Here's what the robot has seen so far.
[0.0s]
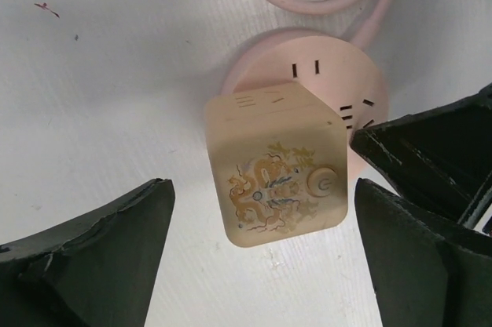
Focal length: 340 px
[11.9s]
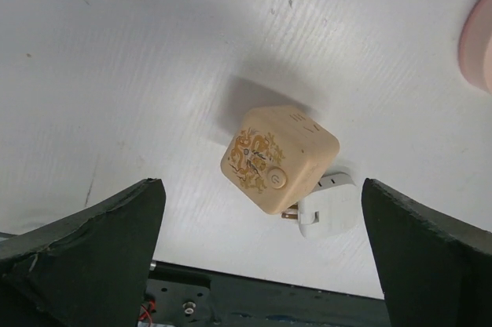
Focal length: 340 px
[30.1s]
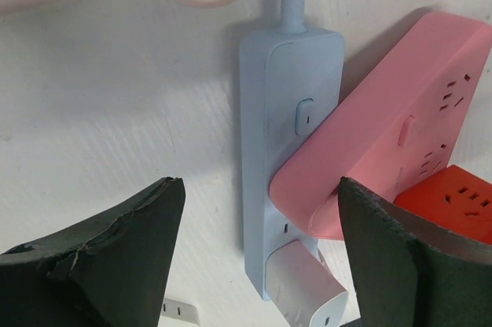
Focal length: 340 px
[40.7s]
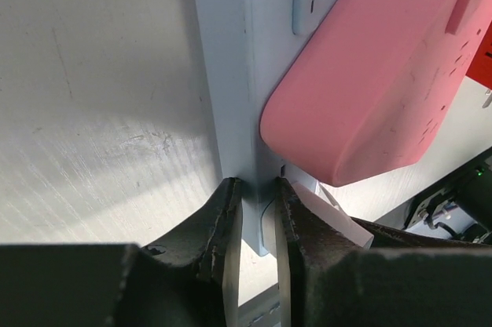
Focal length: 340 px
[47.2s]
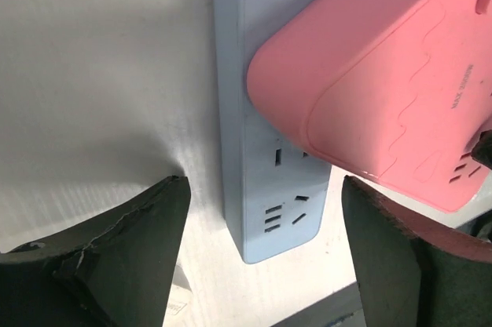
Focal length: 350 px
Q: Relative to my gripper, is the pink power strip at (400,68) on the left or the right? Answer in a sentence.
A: With the gripper as reference, the pink power strip at (400,68) sits to the right.
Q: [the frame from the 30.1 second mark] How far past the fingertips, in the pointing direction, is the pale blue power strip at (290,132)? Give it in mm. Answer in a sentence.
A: Ignoring sideways offset, the pale blue power strip at (290,132) is ahead of the fingertips along the gripper's pointing direction by 23 millimetres.
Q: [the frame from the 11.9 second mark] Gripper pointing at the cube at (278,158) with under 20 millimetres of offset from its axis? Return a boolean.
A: False
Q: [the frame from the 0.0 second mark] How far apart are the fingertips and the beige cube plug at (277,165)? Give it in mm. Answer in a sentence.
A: From the fingertips, the distance to the beige cube plug at (277,165) comes to 14 millimetres.
